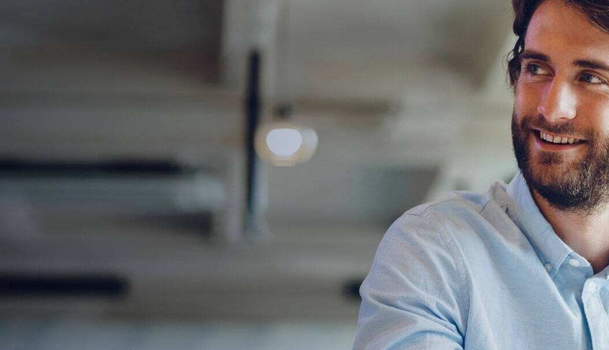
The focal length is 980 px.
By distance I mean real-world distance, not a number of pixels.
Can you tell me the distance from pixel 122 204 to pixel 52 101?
3.31 feet

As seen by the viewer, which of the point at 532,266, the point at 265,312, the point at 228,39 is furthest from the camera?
the point at 265,312

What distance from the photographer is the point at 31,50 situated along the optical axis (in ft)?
21.1

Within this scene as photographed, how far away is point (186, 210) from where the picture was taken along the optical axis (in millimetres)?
7406

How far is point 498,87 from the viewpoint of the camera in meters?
6.50

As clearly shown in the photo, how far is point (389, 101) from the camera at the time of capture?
21.5ft

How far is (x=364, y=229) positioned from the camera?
7.92 meters

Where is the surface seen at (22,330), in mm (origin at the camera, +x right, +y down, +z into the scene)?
(-2569, 1420, 8882)

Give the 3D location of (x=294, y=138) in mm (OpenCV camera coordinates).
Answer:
(-51, -186, 5093)

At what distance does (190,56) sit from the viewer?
21.6 ft

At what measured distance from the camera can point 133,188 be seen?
682 cm

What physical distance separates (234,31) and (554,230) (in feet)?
15.8

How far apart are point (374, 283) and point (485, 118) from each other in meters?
5.71

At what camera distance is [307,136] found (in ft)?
16.9

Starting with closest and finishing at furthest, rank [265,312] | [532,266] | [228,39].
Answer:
[532,266], [228,39], [265,312]

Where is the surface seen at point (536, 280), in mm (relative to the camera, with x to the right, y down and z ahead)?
(256, 117, 1087)

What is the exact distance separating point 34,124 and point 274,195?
79.0 inches

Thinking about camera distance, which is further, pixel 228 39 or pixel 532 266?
pixel 228 39

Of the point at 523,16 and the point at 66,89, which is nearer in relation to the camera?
the point at 523,16

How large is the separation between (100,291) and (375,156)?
2.74m

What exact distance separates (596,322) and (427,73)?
5548mm

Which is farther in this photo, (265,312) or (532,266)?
(265,312)

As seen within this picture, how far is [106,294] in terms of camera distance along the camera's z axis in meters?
7.97
